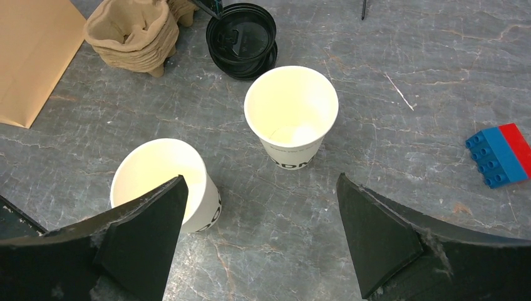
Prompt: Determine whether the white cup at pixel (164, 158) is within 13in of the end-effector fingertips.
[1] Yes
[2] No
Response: [1]

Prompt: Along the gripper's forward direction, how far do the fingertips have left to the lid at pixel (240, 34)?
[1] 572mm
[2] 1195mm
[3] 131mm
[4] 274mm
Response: [4]

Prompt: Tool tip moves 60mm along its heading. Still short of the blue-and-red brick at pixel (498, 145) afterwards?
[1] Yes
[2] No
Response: [1]

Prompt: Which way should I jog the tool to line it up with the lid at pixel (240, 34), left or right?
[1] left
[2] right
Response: [1]

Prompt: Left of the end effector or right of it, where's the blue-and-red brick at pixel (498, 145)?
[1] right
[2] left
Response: [1]

